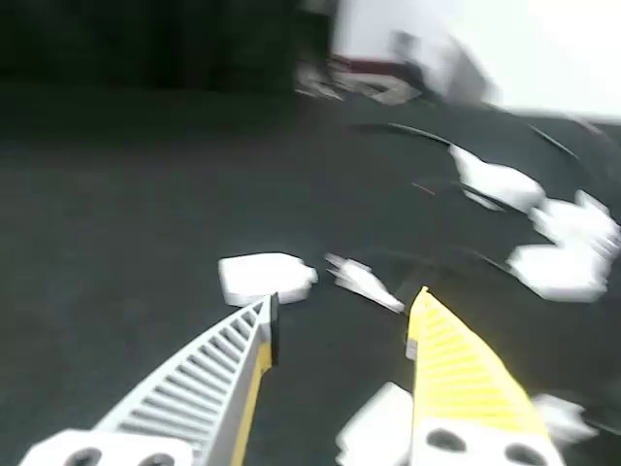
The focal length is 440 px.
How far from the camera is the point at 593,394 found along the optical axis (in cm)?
30.5

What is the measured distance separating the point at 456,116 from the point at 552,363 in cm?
27.8

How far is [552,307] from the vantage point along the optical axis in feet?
1.136

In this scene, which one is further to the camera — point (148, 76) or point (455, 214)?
point (148, 76)

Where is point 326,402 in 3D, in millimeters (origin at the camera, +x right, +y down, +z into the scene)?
(16, 109, 279)

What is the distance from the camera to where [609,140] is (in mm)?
498

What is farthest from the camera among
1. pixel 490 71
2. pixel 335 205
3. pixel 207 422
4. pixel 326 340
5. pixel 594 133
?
pixel 490 71

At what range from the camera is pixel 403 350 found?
1.007 feet

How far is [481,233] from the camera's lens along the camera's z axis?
0.385 meters

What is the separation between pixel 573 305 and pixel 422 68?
1.278m

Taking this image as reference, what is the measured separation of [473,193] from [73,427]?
14.04 inches

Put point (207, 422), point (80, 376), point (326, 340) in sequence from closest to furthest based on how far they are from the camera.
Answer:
point (207, 422) → point (80, 376) → point (326, 340)

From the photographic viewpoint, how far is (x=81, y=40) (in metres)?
0.402

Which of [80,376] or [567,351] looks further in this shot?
[567,351]

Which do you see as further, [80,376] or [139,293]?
[139,293]

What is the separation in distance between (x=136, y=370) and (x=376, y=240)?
204mm

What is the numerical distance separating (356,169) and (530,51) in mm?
826

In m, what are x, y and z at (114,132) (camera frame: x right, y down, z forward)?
(-0.171, -0.088, 0.405)

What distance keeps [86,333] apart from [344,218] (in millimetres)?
211

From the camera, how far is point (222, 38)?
1.413ft

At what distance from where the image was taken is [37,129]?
39.5 centimetres

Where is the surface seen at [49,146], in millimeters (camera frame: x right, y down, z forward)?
(-218, -71, 384)

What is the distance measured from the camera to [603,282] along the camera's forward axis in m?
0.368
